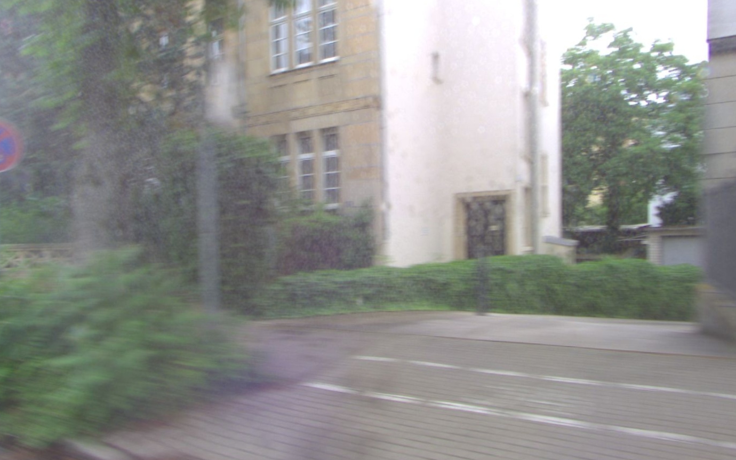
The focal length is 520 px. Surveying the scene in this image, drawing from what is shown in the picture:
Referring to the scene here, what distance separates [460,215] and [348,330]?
12368mm

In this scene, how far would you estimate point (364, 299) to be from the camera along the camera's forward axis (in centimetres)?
1035

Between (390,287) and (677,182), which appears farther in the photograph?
(677,182)

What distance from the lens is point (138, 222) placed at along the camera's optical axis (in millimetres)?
13937

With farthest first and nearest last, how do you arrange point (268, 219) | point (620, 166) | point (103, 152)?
point (620, 166) → point (268, 219) → point (103, 152)

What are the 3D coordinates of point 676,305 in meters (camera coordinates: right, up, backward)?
(9.96, -2.37, -17.40)

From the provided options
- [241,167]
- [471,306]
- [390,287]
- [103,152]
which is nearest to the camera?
[103,152]

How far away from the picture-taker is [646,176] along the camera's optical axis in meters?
27.2

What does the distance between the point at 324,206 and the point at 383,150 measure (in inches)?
88.9

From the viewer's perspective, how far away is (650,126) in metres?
26.3

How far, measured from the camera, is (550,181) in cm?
2264

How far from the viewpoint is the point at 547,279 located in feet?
45.1

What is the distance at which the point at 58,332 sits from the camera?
4853 mm

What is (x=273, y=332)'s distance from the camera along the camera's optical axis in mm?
7886

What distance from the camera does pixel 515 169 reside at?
18528 millimetres

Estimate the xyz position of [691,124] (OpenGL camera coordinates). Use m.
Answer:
(15.69, 4.93, -26.48)

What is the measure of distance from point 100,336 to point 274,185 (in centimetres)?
476

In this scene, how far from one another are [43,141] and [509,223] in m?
14.5

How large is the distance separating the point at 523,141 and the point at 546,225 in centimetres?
357

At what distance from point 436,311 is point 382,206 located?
432cm

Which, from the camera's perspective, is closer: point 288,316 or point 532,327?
point 532,327

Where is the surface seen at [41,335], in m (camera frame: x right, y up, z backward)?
(-3.02, -0.93, -4.67)

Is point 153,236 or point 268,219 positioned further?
point 153,236
